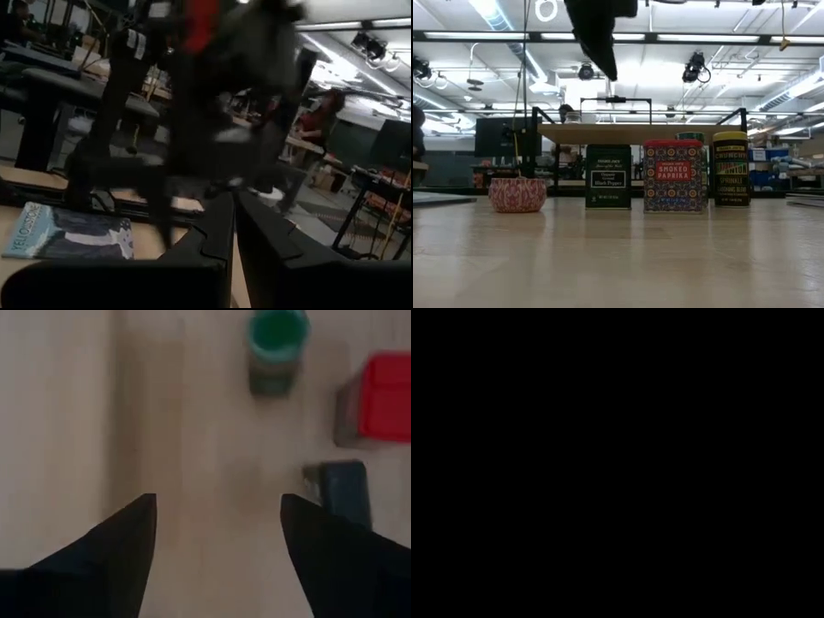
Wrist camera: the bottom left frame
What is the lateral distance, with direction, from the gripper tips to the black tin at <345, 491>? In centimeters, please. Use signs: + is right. 9.9
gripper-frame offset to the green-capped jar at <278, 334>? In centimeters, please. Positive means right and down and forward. 4.8, -6.5, 12.3
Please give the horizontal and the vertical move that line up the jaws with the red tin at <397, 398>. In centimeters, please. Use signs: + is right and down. 13.5, -2.3
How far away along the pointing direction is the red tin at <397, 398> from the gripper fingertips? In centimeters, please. 11.5
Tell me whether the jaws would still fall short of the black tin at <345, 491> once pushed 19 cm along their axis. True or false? False
